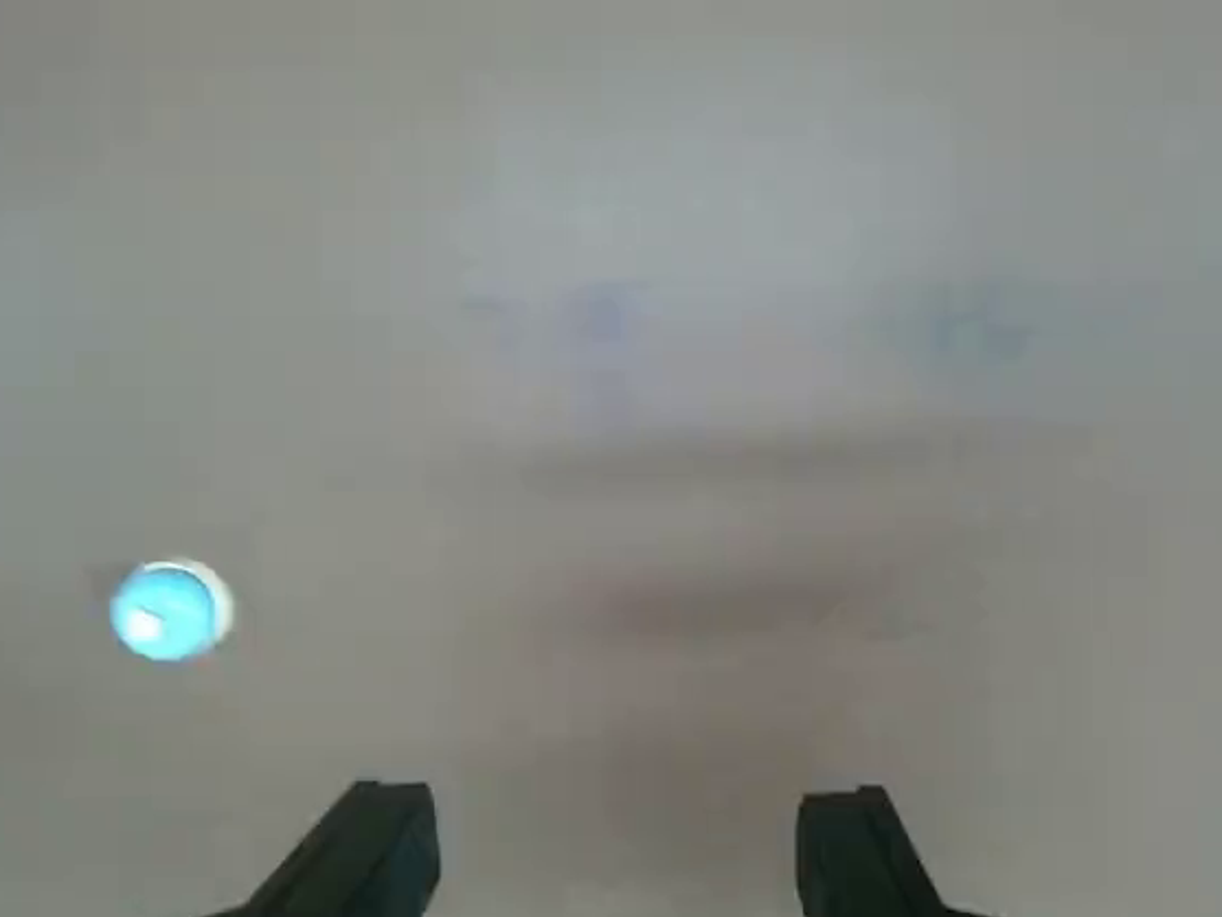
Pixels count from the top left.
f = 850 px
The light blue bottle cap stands 3.7cm high.
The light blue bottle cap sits 51.9cm from the camera.
